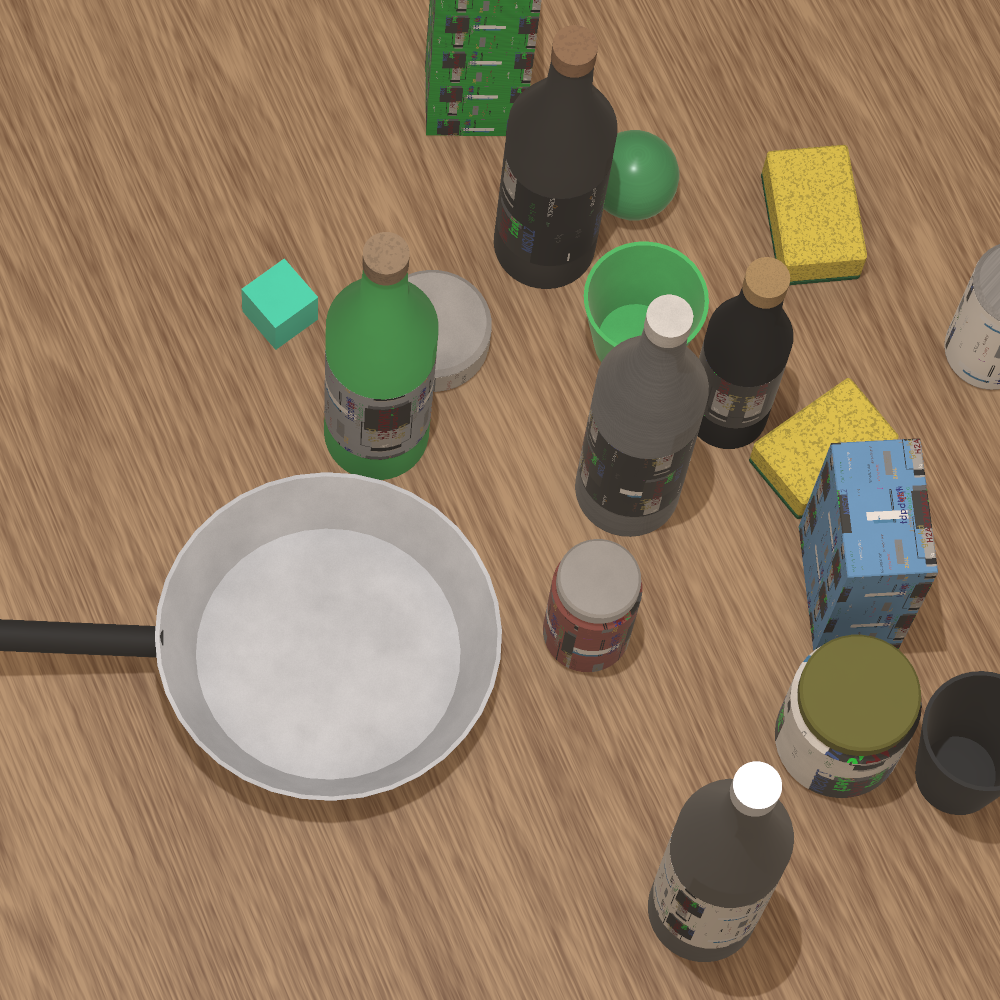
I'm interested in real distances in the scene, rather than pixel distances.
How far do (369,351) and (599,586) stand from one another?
224mm

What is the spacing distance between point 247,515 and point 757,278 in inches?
15.98

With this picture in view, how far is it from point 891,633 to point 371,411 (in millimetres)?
398

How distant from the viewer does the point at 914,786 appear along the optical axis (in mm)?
2362

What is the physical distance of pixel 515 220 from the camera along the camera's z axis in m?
2.40

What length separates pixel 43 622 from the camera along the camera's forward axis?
231.3 centimetres

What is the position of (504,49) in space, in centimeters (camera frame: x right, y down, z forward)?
(0.3, -32.1, 240.3)

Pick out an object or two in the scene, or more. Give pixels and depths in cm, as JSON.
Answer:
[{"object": "bottle", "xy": [721, 865], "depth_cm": 211.8}, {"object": "pan", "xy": [315, 636], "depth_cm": 237.4}]

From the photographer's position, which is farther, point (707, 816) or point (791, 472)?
point (791, 472)

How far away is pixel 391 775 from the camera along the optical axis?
7.600 ft

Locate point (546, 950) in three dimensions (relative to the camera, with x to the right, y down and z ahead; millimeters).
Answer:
(32, 308, 2305)

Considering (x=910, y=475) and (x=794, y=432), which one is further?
(x=794, y=432)

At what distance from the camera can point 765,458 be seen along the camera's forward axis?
2412mm

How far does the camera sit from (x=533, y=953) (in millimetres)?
2304

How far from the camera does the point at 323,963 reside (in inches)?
90.30

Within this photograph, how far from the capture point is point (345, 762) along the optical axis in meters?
2.34

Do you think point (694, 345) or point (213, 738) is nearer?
point (213, 738)

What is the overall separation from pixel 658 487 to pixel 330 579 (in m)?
0.24
